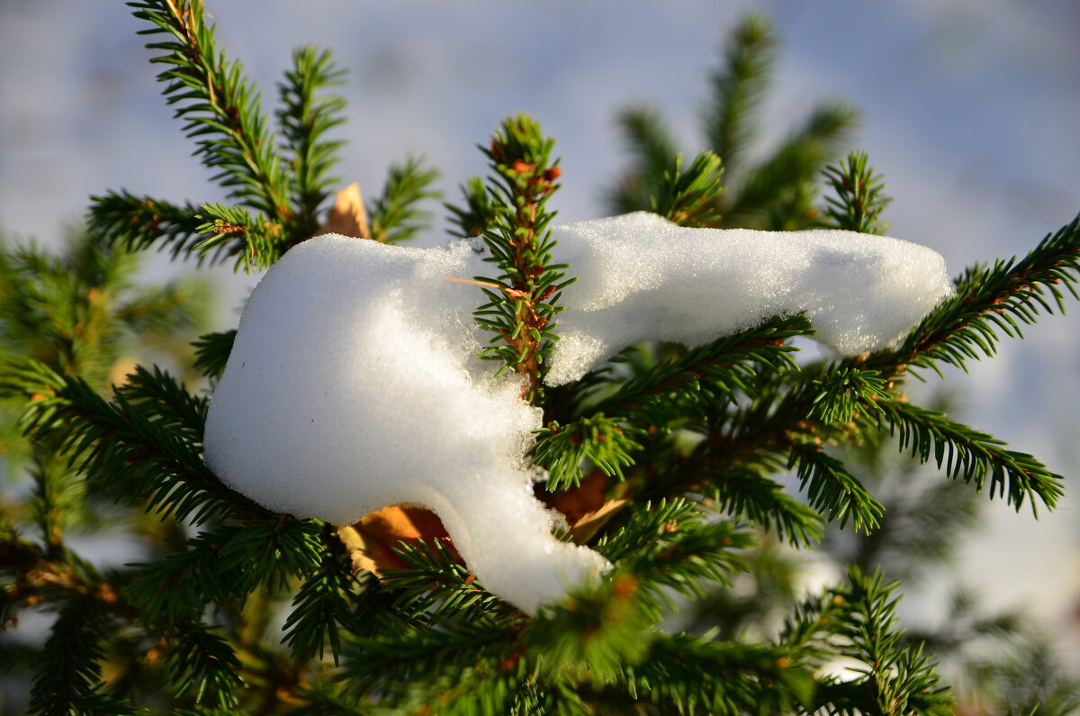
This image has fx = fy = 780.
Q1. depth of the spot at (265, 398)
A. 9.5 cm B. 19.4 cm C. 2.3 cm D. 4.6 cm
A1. B

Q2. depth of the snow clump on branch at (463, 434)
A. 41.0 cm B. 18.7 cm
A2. B

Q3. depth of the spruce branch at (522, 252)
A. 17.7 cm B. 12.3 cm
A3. A

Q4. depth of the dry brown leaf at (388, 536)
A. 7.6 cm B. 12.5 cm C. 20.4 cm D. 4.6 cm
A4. C

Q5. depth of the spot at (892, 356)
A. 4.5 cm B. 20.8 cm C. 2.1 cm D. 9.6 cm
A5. B

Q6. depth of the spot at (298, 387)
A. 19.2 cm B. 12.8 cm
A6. A

